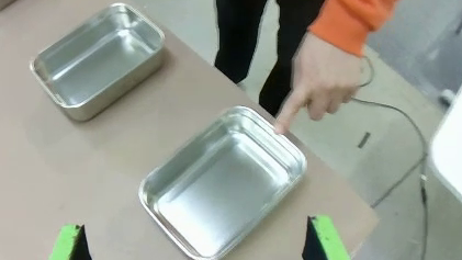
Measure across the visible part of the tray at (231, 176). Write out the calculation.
Real size ≈ 18.5 cm
Edge pixels: (166, 233), (274, 134)
Apparent size = √((274 − 166)² + (233 − 134)²) = 147 px
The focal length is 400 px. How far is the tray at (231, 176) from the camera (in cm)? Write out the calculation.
Depth = focal length × real size / apparent size = 400 × 18.5 / 147 = 50.3 cm
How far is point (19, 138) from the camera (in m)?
0.558
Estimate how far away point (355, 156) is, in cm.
146.3
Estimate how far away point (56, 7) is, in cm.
69.3
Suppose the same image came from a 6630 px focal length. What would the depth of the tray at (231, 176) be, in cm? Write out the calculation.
Depth = focal length × real size / apparent size = 6630 × 18.5 / 147 = 834.4 cm
